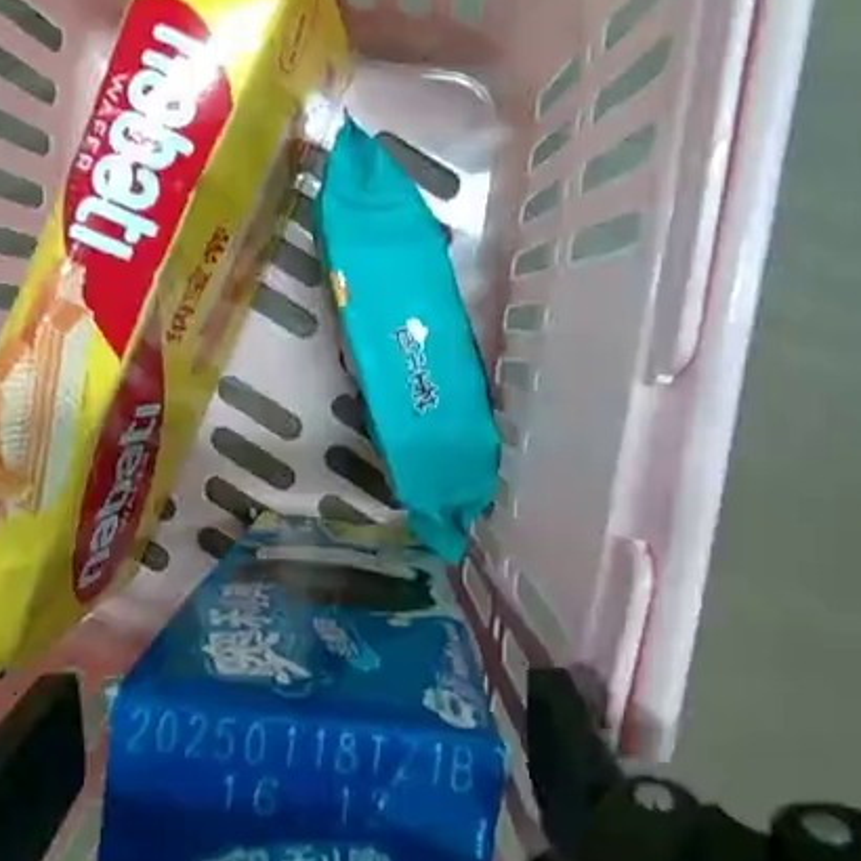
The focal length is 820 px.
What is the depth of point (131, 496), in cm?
25.0
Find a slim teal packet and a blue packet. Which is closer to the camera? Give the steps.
Slim teal packet: pixel (416, 362), depth ≈ 24.2 cm
Blue packet: pixel (307, 744), depth ≈ 11.6 cm
Compare the depths: 11.6 < 24.2
Closer: blue packet
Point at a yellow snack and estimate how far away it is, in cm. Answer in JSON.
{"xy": [116, 339], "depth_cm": 19.6}
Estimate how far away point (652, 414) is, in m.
0.143
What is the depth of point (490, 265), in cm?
28.0
